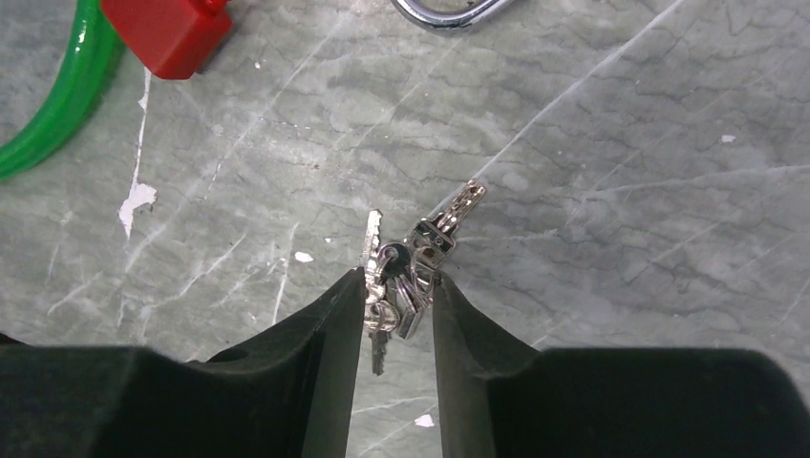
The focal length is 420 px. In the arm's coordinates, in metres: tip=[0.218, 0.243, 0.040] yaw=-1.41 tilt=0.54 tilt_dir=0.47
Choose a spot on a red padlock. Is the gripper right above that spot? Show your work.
Red padlock: pixel (173, 31)
Where the gripper would land: (412, 246)
Offset right in the image ≈ -0.079 m
Offset up in the image ≈ 0.084 m
Image right, in the arm's axes = (cos(yaw), sin(yaw)) = (cos(-1.41), sin(-1.41)) = (0.160, -0.987)
Image up, in the arm's axes = (-sin(yaw), cos(yaw)) = (0.987, 0.160)
Move = offset right · image right + offset up · image up = -0.079 · (0.160, -0.987) + 0.084 · (0.987, 0.160) = (0.070, 0.091) m
Target = tip + move = (0.218, 0.243) + (0.070, 0.091) = (0.288, 0.334) m
Length of the move = √(0.070² + 0.091²) = 0.115 m
Lined up (within 0.02 m)? 0.115 ≥ 0.02, so no
